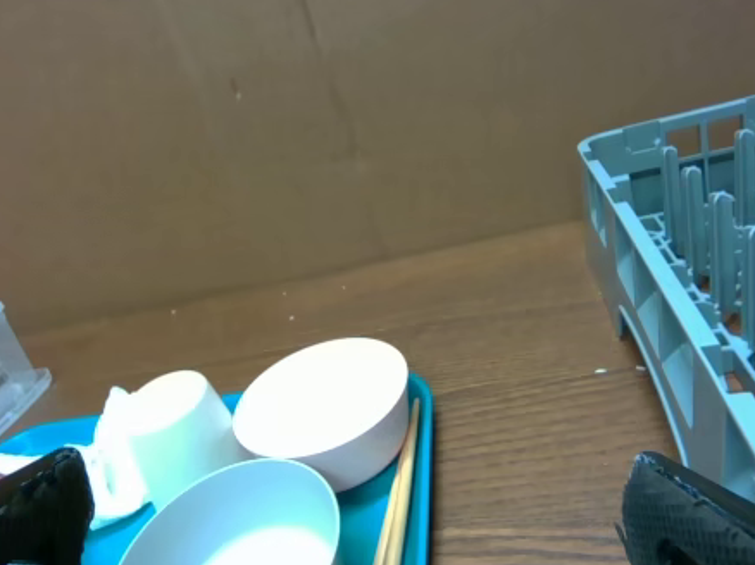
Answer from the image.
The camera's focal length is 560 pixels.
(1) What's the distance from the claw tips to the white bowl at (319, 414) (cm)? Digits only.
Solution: 26
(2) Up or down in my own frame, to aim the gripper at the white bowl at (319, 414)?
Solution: down
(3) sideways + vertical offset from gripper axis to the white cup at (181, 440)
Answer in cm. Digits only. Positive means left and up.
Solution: [10, -15]
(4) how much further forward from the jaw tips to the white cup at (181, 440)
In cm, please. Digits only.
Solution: 19
